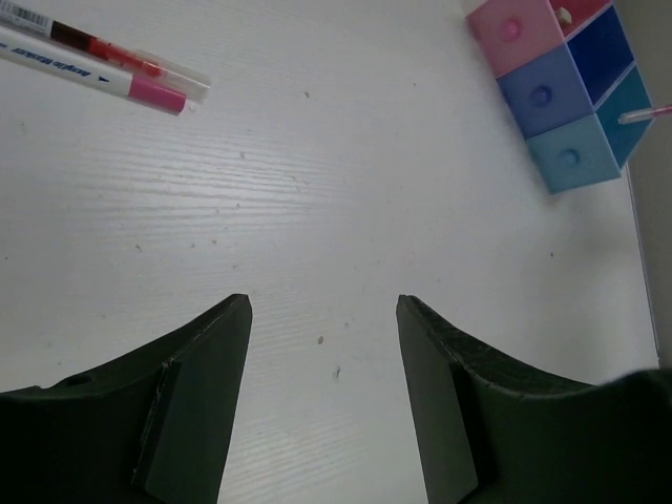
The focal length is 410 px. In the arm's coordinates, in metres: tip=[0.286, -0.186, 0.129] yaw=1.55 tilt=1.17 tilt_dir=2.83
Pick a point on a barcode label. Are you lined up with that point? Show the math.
Barcode label: at (26, 20)
Where the gripper would land, going straight down: (219, 317)
Offset right in the picture ≈ -0.111 m
Offset up in the picture ≈ 0.148 m
Picture right, in the arm's axes = (cos(yaw), sin(yaw)) = (cos(1.55), sin(1.55)) = (0.021, 1.000)
Picture up, in the arm's axes = (-sin(yaw), cos(yaw)) = (-1.000, 0.021)
Move = offset right * picture right + offset up * picture up = -0.111 * (0.021, 1.000) + 0.148 * (-1.000, 0.021) = (-0.150, -0.108) m
Target = tip + move = (0.286, -0.186) + (-0.150, -0.108) = (0.136, -0.294) m
Length of the move = sqrt((-0.150)^2 + (-0.108)^2) = 0.185 m
Lined up (within 0.02 m)? 0.185 >= 0.02, so no
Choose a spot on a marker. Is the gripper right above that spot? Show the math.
Marker: at (24, 49)
Where the gripper would land, going straight down: (219, 317)
Offset right in the picture ≈ -0.111 m
Offset up in the picture ≈ 0.134 m
Picture right, in the arm's axes = (cos(yaw), sin(yaw)) = (cos(1.55), sin(1.55)) = (0.021, 1.000)
Picture up, in the arm's axes = (-sin(yaw), cos(yaw)) = (-1.000, 0.021)
Move = offset right * picture right + offset up * picture up = -0.111 * (0.021, 1.000) + 0.134 * (-1.000, 0.021) = (-0.136, -0.108) m
Target = tip + move = (0.286, -0.186) + (-0.136, -0.108) = (0.150, -0.294) m
Length of the move = sqrt((-0.136)^2 + (-0.108)^2) = 0.174 m
Lined up (within 0.02 m)? 0.174 >= 0.02, so no
